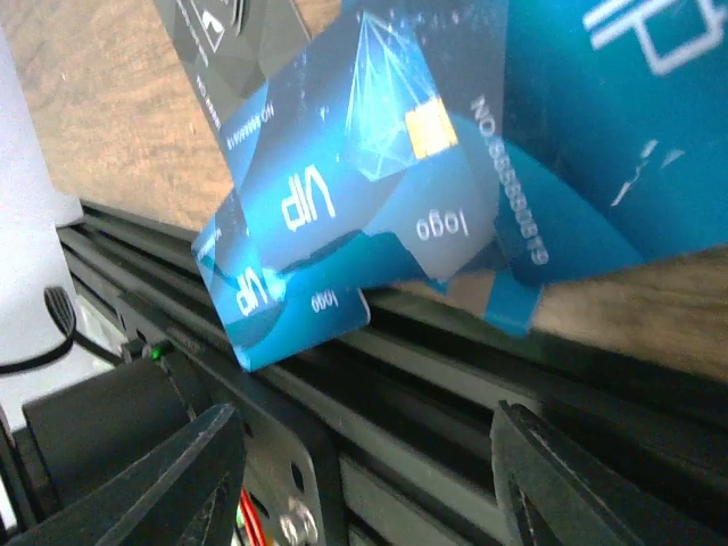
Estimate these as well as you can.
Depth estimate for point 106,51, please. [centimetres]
That's 18.2 cm.
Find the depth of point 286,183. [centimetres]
11.4 cm or so.
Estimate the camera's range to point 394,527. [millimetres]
The camera is 125 mm from point 394,527.
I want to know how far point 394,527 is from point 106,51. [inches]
It's about 8.2 in.
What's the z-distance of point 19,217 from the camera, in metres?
It's about 0.390 m away.
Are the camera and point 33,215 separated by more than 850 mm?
no
